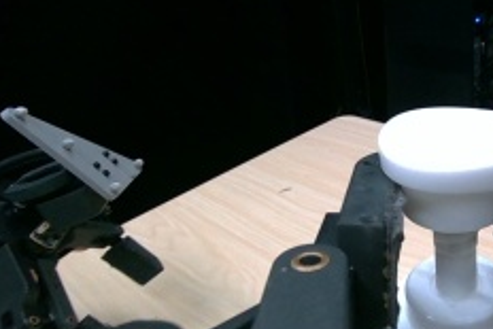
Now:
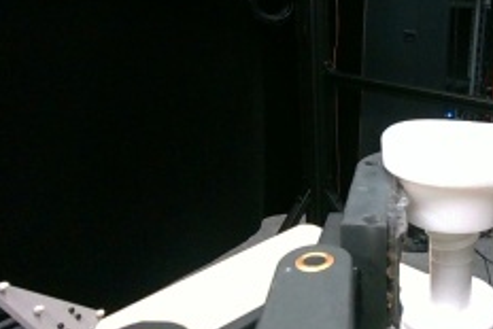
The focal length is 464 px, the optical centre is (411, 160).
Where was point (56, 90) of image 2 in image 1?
[69, 10]
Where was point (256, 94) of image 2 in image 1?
[274, 9]
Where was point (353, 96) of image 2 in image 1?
[376, 3]
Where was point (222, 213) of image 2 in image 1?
[255, 137]
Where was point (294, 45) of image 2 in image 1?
out of view
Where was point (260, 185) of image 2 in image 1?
[290, 107]
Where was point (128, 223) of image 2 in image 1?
[165, 150]
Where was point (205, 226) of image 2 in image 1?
[240, 150]
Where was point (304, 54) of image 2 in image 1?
out of view
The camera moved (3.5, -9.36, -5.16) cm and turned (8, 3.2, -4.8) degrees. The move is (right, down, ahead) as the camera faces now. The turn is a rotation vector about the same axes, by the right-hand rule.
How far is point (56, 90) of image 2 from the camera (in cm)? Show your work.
In image 1: (69, 10)
Lens distortion: small
Corrected for the turn = (69, 10) rotated by (-8, -3.2, 4.8) degrees = (53, 45)
Disparity in y = 45 - 90 = -45 px
Pixels from centre = 45 - 160 = -115 px
Depth = (focal length * move down - pixels from centre * move ahead) / disparity = (464 * (-9.36) - (-115) * (-5.16)) / (-45) = (-4343.04 - 593.4) / (-45) = -4936.44 / (-45) = 109.7 cm
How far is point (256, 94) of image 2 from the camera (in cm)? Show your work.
In image 1: (274, 9)
Lens distortion: small
Corrected for the turn = (274, 9) rotated by (-8, -3.2, 4.8) degrees = (261, 64)
Disparity in y = 64 - 94 = -30 px
Pixels from centre = 64 - 160 = -96 px
Depth = (focal length * move down - pixels from centre * move ahead) / disparity = (464 * (-9.36) - (-96) * (-5.16)) / (-30) = (-4343.04 - 495.36) / (-30) = -4838.4 / (-30) = 161.3 cm
